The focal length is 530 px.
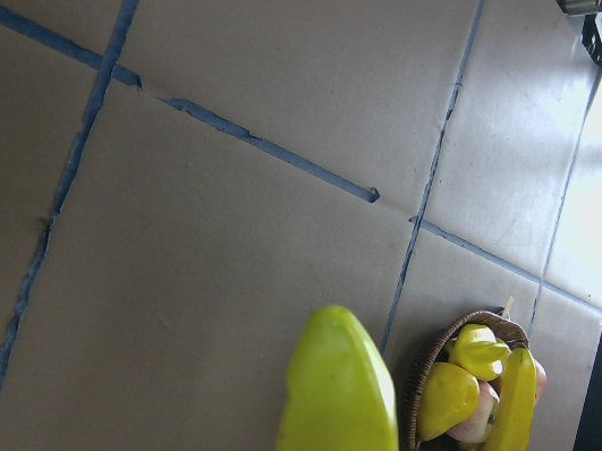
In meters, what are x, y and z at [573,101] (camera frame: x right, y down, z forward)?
(0.462, -0.211, 0.882)

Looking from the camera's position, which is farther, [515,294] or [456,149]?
[515,294]

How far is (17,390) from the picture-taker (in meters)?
0.344

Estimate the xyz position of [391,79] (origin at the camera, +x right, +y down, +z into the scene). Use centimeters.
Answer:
(9.5, -15.3, 55.1)

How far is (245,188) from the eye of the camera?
444 mm

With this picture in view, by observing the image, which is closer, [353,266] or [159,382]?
[159,382]

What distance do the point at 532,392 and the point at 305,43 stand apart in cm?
49.6

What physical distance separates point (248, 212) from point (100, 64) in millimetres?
165

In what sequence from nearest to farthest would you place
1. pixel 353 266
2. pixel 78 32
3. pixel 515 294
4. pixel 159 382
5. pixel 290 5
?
pixel 78 32, pixel 159 382, pixel 290 5, pixel 353 266, pixel 515 294

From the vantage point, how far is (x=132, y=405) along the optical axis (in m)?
0.403

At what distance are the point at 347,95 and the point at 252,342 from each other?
0.250 m

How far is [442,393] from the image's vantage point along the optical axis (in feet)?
1.969

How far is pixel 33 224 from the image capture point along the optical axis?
0.336 meters

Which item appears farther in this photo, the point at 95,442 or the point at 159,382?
the point at 159,382

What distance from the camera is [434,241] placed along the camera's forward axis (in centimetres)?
65.4

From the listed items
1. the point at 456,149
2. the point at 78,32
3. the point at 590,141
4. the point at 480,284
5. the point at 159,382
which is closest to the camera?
the point at 78,32

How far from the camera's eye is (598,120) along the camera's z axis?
0.973m

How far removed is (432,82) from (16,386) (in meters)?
0.500

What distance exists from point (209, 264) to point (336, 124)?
0.185 meters

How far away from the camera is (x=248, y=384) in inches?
18.89

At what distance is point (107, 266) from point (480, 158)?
50.9cm

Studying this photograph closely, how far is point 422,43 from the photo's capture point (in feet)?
1.894

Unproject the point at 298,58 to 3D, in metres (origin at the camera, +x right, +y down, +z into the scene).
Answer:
(-0.002, -0.147, 0.462)
